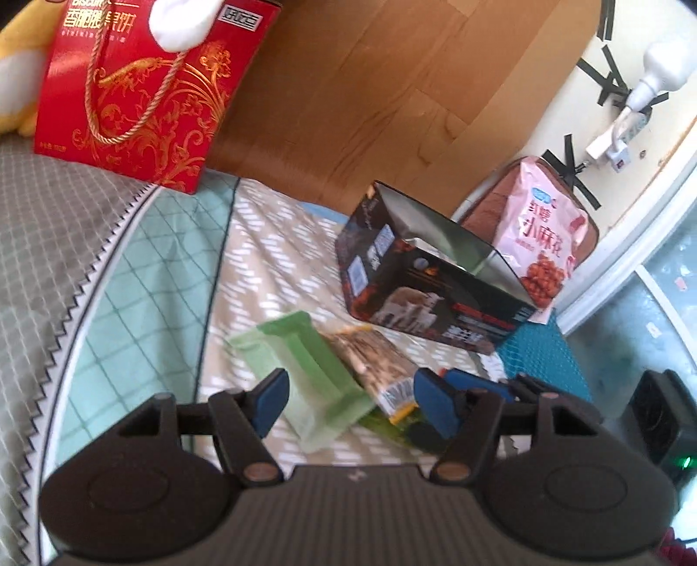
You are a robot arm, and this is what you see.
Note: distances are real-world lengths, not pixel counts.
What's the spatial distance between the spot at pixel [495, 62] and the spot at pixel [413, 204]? 22.6 cm
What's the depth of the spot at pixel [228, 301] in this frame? 21.6 cm
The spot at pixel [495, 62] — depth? 29.6 cm
